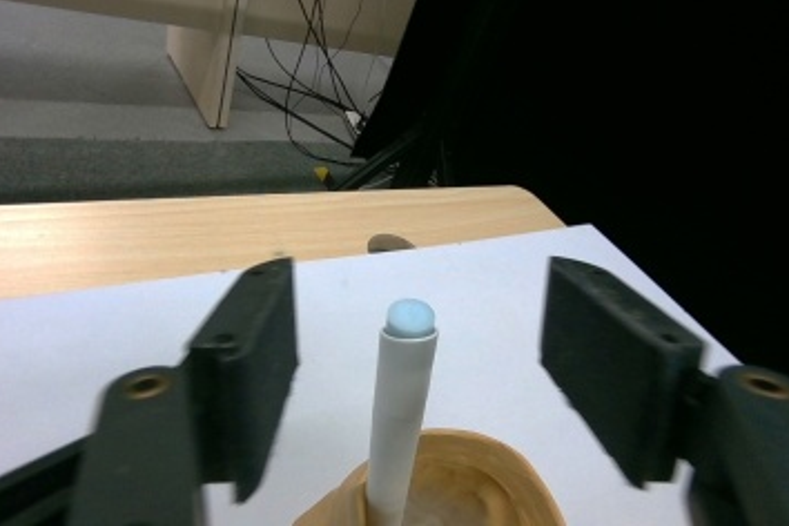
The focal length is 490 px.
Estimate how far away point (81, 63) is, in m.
1.685
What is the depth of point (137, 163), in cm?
139.3
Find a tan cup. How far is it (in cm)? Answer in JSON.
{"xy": [478, 486], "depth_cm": 18.6}
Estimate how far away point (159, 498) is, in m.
0.047
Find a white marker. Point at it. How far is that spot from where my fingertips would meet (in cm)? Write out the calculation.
Where the fingertips would meet: at (421, 290), depth ~ 11.4 cm
White marker: at (408, 333), depth ~ 10.0 cm
Forward = object depth - fingertip depth = 10.0 - 11.4 = -1.4 cm
Right of the fingertips ~ -0.4 cm
Down from the fingertips ~ 0.8 cm
Distance = sqrt(forward**2 + right**2 + down**2) = sqrt((-1.4)**2 + (-0.4)**2 + 0.8**2) = 1.7 cm
